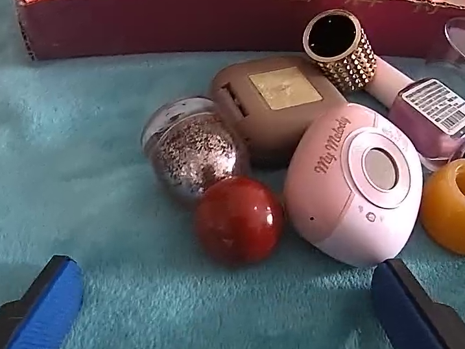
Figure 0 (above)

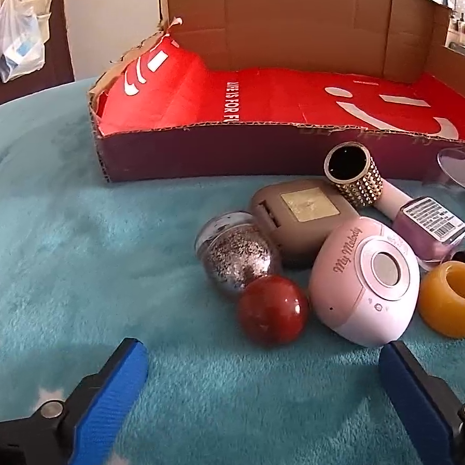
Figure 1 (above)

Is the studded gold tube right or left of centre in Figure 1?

right

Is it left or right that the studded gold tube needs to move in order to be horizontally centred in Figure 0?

left

